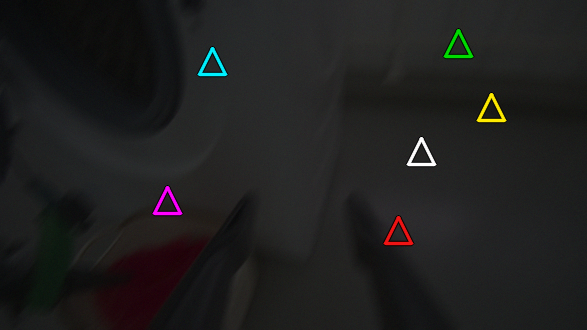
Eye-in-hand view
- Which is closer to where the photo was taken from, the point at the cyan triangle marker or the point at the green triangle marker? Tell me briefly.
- the point at the cyan triangle marker
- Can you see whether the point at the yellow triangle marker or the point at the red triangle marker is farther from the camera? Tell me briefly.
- Looks like the point at the yellow triangle marker.
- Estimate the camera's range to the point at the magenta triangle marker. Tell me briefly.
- About 431 mm from the camera.
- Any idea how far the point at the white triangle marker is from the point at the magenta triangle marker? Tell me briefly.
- Close to 718 mm.
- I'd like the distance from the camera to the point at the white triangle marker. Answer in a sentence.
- It's 708 mm away.
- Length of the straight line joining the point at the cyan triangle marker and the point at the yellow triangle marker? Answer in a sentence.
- I get 1053 mm.
